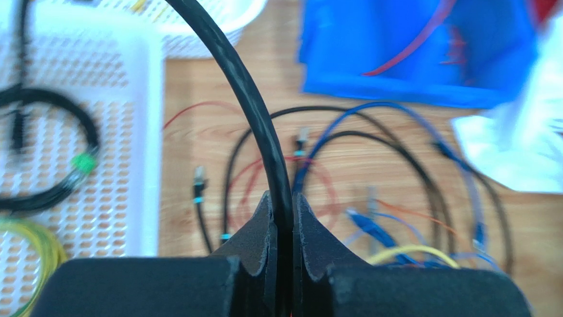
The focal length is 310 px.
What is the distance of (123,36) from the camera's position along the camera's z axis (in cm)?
31.1

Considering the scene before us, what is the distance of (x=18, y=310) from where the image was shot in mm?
290

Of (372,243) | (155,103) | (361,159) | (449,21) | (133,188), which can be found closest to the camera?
(155,103)

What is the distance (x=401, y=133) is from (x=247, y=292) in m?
0.45

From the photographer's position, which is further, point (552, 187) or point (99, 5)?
point (552, 187)

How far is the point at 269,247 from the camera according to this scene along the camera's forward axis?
84 mm

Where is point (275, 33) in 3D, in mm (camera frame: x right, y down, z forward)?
(-9, -184, 461)

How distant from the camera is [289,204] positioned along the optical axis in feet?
0.35

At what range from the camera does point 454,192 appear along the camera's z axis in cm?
44.2

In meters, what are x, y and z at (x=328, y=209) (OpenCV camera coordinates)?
(0.059, 0.065, 0.396)

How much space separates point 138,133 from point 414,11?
1.241 ft

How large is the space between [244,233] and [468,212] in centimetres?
44.5

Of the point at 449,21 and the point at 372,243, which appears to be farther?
the point at 449,21

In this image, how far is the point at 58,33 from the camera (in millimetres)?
305

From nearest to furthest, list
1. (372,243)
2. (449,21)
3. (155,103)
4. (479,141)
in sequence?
(155,103), (372,243), (479,141), (449,21)

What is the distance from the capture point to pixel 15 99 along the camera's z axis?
1.139ft

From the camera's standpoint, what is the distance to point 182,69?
41.3cm

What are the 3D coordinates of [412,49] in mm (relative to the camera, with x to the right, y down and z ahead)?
(170, -140, 401)

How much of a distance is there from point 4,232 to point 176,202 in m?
0.16

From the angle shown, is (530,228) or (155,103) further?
(530,228)

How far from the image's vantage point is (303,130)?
41.3cm

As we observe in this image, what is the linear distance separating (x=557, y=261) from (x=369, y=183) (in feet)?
1.02

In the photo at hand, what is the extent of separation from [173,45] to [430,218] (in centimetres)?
39.7
